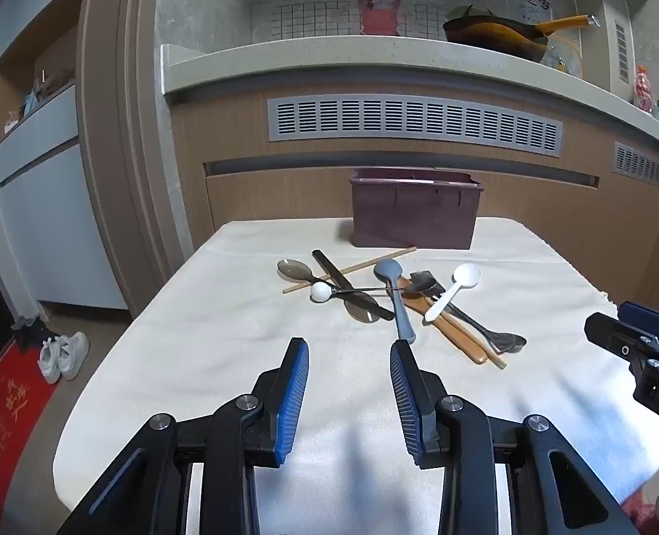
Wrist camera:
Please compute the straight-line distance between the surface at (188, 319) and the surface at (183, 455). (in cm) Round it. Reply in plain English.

A straight line from the surface at (188, 319) to the surface at (183, 455) would be 25 centimeters long.

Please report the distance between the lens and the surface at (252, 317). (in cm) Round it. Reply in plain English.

Along the camera's viewing axis, the surface at (252, 317) is 29 centimeters out.

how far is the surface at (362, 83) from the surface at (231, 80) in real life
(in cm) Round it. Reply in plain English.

The distance separating the surface at (231, 80) and the surface at (362, 83) is roughly 23 centimeters.

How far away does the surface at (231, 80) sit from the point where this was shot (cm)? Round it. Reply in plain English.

The depth of the surface at (231, 80) is 43 centimeters.

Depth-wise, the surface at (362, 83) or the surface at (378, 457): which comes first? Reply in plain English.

For the surface at (362, 83) versus the surface at (378, 457), closer to the camera is the surface at (378, 457).

